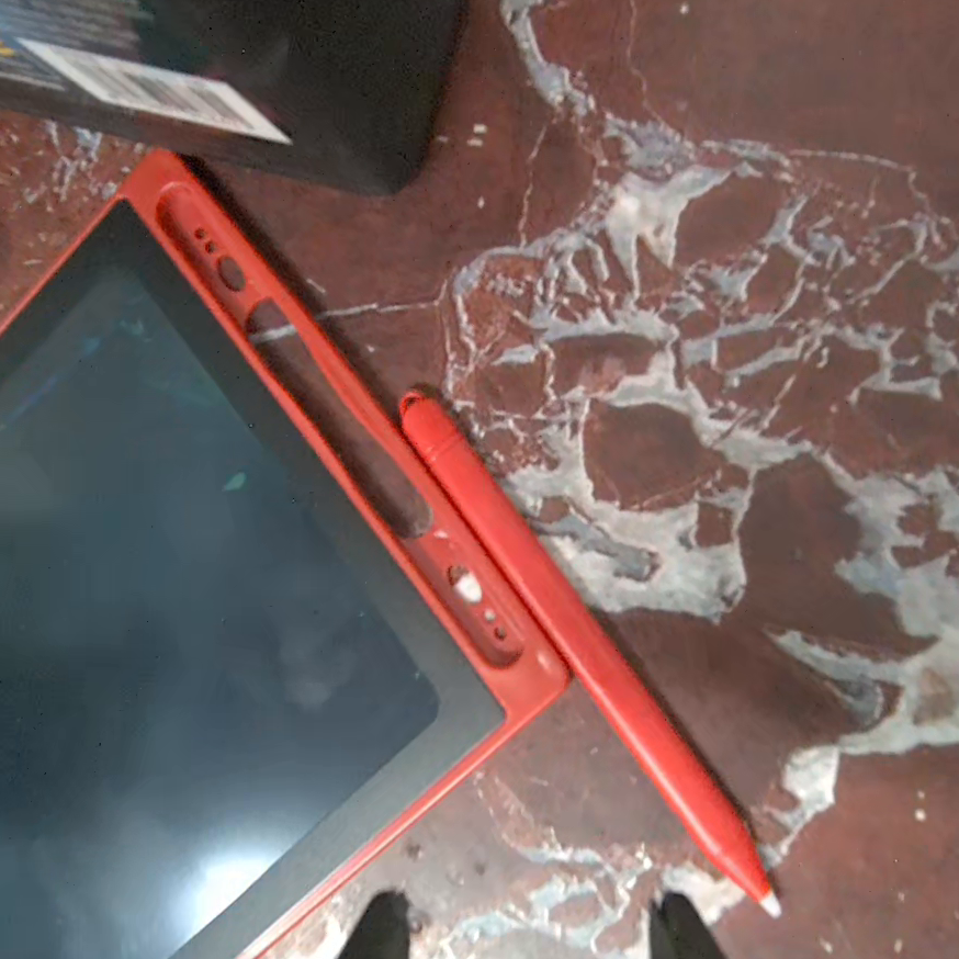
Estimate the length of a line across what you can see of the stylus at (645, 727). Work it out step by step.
Actual size ≈ 11.8 cm
Opposite edges: (405, 395), (779, 913)
Apparent size = sqrt((779 - 405)^2 + (913 - 395)^2) = 639 px
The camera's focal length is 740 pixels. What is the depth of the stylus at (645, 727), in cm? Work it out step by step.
Distance from the camera = focal length * actual size / apparent size = 740 * 11.8 / 639 = 13.7 cm
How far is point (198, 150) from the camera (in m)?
0.154
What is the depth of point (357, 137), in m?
0.130
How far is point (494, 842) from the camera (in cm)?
15.2
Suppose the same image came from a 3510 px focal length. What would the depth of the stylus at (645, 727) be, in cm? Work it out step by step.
Distance from the camera = focal length * actual size / apparent size = 3510 * 11.8 / 639 = 64.8 cm
